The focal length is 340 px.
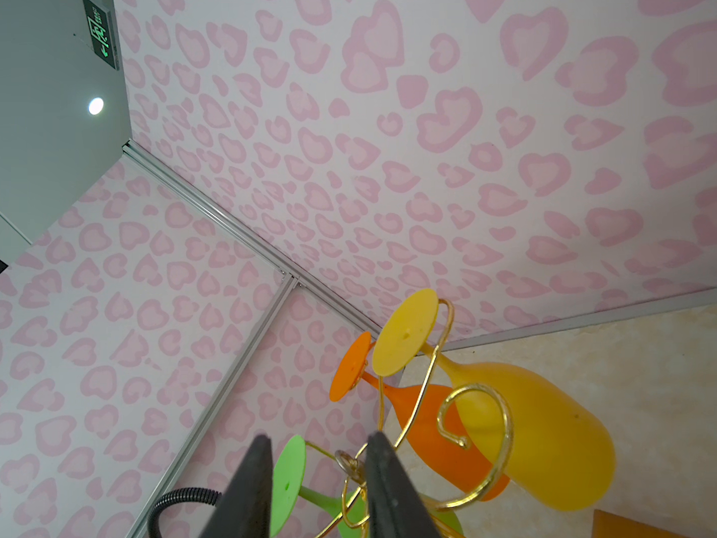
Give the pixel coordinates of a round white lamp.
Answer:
[97, 104]

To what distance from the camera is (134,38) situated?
1.918 ft

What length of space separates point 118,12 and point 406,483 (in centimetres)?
81.4

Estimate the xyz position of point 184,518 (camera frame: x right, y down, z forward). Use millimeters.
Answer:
(-379, 504, 701)

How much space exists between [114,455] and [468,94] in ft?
2.95

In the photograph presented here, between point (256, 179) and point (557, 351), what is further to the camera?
point (256, 179)

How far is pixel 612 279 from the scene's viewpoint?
1.794 ft

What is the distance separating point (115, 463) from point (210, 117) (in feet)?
2.34

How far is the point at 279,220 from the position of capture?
0.82 metres

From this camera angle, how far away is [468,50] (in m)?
0.40

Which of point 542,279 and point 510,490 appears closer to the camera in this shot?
point 510,490

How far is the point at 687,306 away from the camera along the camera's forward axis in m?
0.49

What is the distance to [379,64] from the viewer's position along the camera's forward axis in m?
0.45

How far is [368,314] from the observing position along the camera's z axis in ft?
3.25

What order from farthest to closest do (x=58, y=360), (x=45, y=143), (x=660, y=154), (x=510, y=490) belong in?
(x=45, y=143)
(x=58, y=360)
(x=510, y=490)
(x=660, y=154)

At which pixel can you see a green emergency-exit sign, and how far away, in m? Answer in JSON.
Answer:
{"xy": [102, 34], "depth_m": 1.587}

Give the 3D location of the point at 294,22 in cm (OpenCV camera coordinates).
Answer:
(-9.1, -32.0, 45.3)

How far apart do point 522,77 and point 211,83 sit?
1.666 ft

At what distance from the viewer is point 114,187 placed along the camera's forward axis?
0.81 metres
